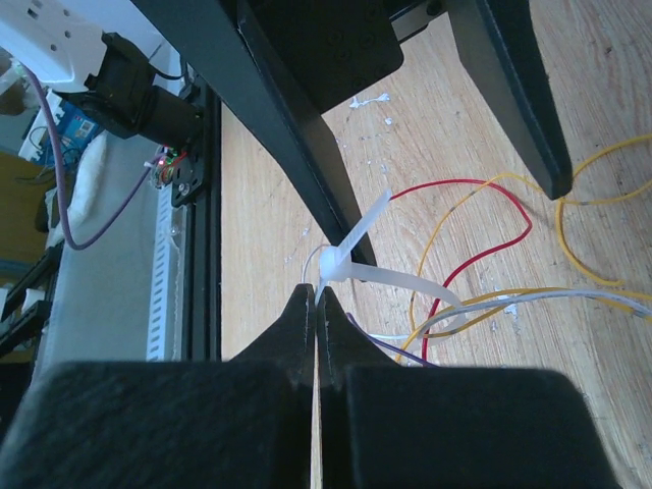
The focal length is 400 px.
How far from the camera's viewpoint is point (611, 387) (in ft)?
0.557

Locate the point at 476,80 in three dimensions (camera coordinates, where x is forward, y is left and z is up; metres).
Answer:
(0.127, -0.047, 0.053)

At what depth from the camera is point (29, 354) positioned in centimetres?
79.2

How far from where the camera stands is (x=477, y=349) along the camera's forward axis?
0.693 feet

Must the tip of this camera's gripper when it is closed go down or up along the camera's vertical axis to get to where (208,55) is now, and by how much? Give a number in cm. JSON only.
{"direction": "up", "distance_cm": 6.8}

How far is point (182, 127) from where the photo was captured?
1.559ft

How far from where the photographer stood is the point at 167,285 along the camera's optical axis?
44.9cm

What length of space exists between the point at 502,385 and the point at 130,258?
0.584 meters

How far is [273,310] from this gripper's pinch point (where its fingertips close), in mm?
186

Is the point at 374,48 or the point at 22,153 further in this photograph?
the point at 22,153

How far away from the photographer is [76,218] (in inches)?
28.86

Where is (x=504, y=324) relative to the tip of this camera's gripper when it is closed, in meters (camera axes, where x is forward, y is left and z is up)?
(0.057, -0.097, -0.022)

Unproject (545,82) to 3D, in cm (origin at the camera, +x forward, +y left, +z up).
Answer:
(9.6, -5.3, 4.0)

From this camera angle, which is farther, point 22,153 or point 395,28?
point 22,153

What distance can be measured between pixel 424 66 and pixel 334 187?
22.2 cm

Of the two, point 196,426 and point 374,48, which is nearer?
point 196,426

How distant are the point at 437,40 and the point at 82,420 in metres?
0.323

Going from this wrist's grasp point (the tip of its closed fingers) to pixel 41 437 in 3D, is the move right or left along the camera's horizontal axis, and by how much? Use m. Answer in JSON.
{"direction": "left", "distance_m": 0.016}

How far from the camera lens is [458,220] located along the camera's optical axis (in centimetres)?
23.9

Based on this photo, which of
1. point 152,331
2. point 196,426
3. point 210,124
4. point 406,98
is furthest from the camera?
point 210,124

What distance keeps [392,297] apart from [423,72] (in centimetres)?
16.6

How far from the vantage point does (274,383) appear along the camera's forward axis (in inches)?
1.50

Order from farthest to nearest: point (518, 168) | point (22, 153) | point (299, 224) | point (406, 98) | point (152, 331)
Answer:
point (22, 153)
point (152, 331)
point (299, 224)
point (406, 98)
point (518, 168)

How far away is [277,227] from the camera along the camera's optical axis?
0.354 metres

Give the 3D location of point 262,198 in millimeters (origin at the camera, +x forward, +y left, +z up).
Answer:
(382, 63, 46)

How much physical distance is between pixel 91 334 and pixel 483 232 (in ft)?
1.827

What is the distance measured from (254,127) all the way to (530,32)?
7.2cm
